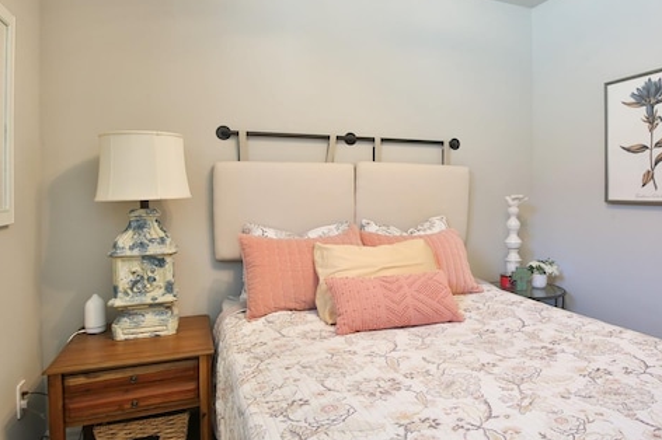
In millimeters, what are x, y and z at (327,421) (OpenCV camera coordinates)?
(-3, 499, 1063)

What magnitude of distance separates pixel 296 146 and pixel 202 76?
0.61m

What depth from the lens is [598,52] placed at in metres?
2.47

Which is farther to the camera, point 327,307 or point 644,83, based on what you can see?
point 644,83

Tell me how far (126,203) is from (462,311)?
1748 mm

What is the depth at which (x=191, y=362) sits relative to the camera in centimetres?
180

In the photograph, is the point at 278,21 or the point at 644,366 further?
the point at 278,21

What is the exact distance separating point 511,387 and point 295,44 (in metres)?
2.09

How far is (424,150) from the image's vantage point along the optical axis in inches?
108

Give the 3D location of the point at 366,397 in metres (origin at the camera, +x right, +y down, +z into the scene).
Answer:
(0.10, 0.49, 1.17)

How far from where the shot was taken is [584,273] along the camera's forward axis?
263cm

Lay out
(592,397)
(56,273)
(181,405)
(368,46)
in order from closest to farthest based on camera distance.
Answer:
(592,397)
(181,405)
(56,273)
(368,46)

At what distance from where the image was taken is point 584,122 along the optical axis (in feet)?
8.51

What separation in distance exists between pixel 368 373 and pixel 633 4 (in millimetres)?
2537

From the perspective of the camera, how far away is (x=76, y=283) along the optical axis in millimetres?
2203

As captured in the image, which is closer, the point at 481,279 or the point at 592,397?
the point at 592,397

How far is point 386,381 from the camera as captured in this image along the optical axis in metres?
1.27

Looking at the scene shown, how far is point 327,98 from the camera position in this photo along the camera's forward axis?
2.52 meters

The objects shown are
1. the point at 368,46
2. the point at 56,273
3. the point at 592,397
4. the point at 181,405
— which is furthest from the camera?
the point at 368,46

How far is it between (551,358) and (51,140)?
2.37m

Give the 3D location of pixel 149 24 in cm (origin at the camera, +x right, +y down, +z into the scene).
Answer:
(-91, -100, 225)

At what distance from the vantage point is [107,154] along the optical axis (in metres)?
1.88

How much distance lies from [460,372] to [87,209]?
1.91 metres
